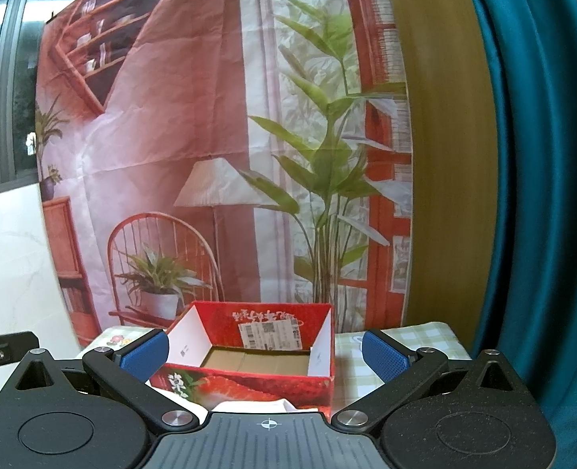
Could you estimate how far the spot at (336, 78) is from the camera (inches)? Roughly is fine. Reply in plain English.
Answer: In this image, the depth of the spot at (336, 78) is roughly 25 inches.
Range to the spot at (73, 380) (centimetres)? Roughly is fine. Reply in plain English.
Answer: The spot at (73, 380) is at a depth of 7 centimetres.
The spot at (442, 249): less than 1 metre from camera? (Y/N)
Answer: Y.
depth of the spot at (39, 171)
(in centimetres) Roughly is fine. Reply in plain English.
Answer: Seen from the camera, the spot at (39, 171) lies at a depth of 81 centimetres.
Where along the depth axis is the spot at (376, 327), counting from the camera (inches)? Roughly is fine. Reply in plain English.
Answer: Looking through the camera, the spot at (376, 327) is about 29 inches away.
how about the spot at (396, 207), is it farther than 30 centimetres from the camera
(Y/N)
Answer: Y.
